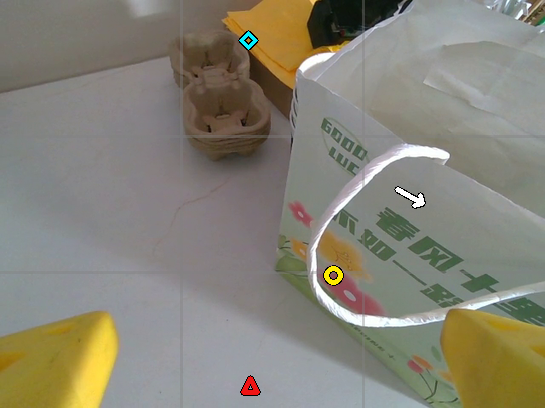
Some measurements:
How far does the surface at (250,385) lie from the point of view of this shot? 12.2 in
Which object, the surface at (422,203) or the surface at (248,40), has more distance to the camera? the surface at (248,40)
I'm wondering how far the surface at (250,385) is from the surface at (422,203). 9.9 in
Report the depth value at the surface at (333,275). 10.5 in
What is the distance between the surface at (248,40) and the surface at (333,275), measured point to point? 15.3 in
